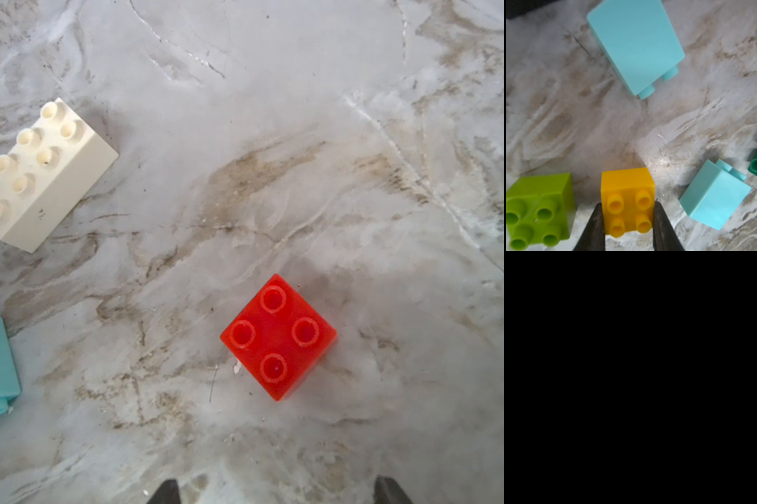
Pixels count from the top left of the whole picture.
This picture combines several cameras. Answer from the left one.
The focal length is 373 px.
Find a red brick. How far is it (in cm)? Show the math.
Pixel: (277, 337)
Edges: (248, 371), (309, 305)
Apparent span = sqrt((309 - 248)^2 + (371 - 305)^2) = 90 px
True span ≈ 3.1 cm
Distance = focal length * true span / apparent span = 373 * 3.1 / 90 = 12.8 cm
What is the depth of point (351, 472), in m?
0.139
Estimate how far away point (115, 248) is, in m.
0.179
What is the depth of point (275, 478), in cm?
14.3
